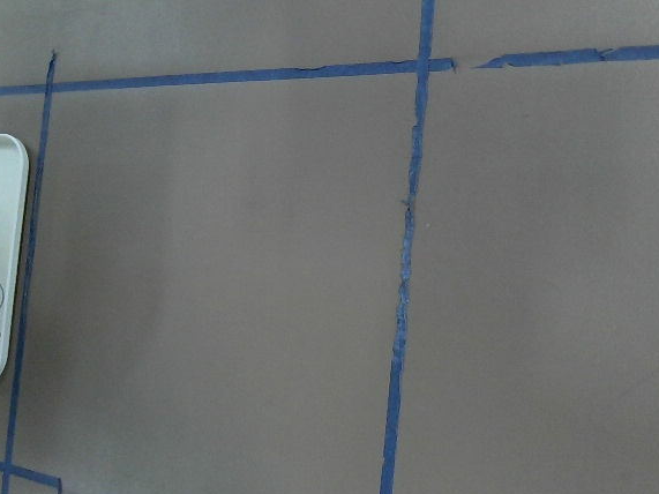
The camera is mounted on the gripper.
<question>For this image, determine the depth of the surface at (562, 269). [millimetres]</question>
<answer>375mm</answer>
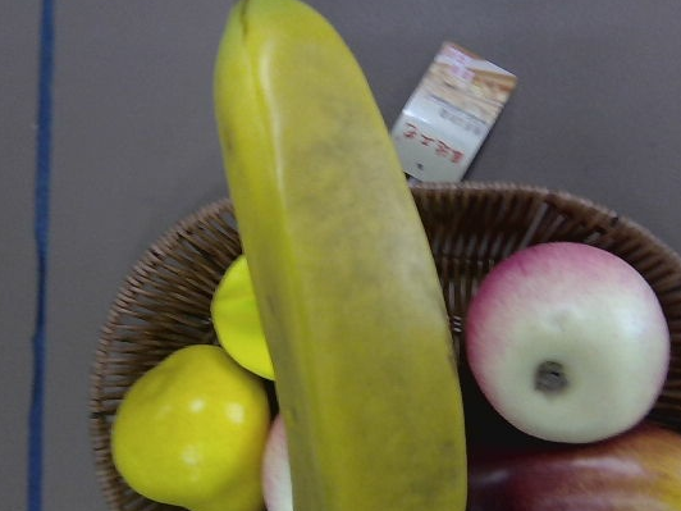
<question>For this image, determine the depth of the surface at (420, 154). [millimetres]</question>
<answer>311mm</answer>
